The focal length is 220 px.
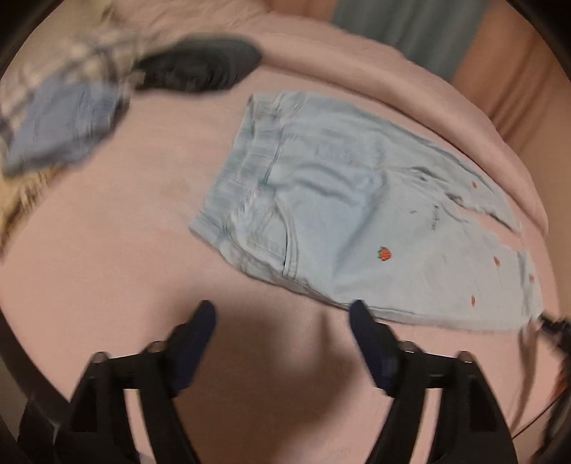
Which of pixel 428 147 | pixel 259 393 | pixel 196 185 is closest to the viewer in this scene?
pixel 259 393

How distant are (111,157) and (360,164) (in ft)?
1.132

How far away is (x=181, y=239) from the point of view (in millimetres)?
198

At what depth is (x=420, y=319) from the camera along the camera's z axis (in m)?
0.170

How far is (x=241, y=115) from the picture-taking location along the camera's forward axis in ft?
0.931

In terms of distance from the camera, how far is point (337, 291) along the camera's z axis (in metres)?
0.170

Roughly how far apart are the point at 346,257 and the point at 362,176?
11.0cm

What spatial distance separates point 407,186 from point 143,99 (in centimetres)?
46.2

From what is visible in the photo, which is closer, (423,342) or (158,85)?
(423,342)

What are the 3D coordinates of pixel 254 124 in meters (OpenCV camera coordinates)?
(-0.035, -0.152, 0.251)

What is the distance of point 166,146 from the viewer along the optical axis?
0.245 meters

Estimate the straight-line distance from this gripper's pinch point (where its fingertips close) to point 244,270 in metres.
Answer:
0.059

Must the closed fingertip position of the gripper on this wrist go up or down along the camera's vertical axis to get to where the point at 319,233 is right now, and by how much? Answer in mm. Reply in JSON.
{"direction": "up", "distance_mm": 43}

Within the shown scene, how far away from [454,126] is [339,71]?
0.317 metres

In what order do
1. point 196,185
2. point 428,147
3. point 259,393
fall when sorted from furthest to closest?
point 428,147 → point 196,185 → point 259,393

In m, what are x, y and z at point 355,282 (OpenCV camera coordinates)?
(0.061, 0.033, 0.175)

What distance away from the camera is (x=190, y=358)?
76mm

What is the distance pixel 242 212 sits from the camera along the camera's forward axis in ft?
0.613

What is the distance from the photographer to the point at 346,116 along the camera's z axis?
294mm

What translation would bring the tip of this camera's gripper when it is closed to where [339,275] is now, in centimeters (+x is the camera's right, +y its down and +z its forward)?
(4.8, -0.8, 4.6)

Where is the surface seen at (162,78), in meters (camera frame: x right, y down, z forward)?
(-0.212, -0.292, 0.265)

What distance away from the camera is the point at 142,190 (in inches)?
8.52

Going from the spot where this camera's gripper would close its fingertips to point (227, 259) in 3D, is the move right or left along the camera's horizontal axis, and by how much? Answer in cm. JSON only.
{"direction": "left", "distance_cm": 4.6}

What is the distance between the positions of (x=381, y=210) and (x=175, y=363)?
22.4 cm

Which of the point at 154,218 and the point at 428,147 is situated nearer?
the point at 154,218

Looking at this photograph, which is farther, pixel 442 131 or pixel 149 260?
pixel 442 131

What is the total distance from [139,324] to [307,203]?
0.634 ft
